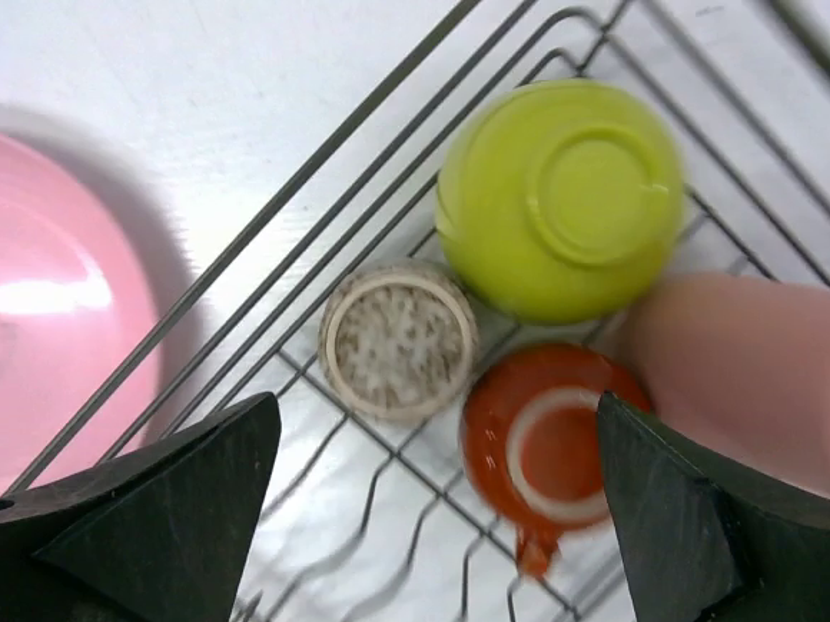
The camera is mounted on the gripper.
farther from camera: the lime-green bowl near 560,218 or the rectangular dish rack near 381,579?
A. the lime-green bowl
B. the rectangular dish rack
B.
In the real world, how wide is the lime-green bowl near 560,218?
A. 0.014 metres
B. 0.026 metres
C. 0.100 metres
D. 0.051 metres
C.
